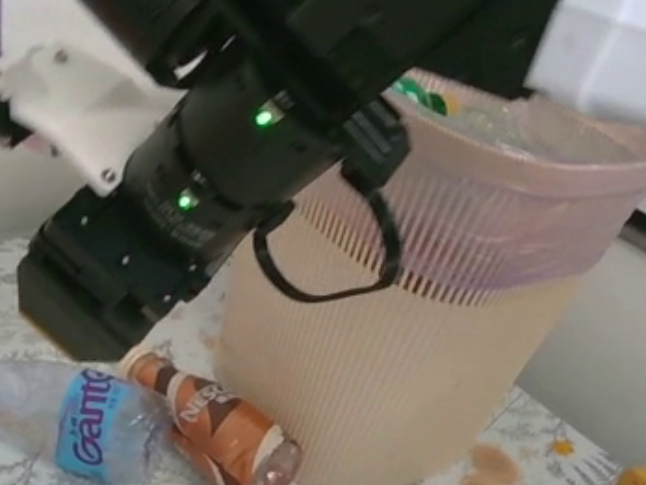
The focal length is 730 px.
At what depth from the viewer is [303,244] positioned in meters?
0.477

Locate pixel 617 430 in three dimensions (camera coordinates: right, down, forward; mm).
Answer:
(329, 210, 831)

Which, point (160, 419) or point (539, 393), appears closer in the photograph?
point (160, 419)

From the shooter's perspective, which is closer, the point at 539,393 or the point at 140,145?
the point at 140,145

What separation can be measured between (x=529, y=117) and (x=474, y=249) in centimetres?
22.6

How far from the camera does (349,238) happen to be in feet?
1.461

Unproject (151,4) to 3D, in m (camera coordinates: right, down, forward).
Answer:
(-0.055, -0.076, 0.230)

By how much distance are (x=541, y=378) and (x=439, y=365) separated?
1.441 feet

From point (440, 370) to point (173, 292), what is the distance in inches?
9.64

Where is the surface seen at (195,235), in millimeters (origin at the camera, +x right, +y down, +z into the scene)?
(-49, -3, 279)

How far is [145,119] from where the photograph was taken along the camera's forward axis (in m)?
0.310

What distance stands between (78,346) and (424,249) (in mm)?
202

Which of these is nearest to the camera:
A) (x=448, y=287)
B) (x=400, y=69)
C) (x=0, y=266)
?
(x=400, y=69)

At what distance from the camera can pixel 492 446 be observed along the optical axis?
2.147 ft

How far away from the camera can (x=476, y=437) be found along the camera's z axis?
2.161ft

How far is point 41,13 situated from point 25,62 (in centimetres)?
40.2

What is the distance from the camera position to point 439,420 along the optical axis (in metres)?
0.537

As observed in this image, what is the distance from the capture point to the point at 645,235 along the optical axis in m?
0.765

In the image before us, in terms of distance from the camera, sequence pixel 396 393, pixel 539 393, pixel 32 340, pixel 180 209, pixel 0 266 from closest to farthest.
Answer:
pixel 180 209 → pixel 396 393 → pixel 32 340 → pixel 0 266 → pixel 539 393

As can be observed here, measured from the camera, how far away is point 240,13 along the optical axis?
0.758 ft

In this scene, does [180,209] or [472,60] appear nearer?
[472,60]

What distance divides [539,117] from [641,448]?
1.413ft

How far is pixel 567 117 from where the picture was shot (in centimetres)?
58.1
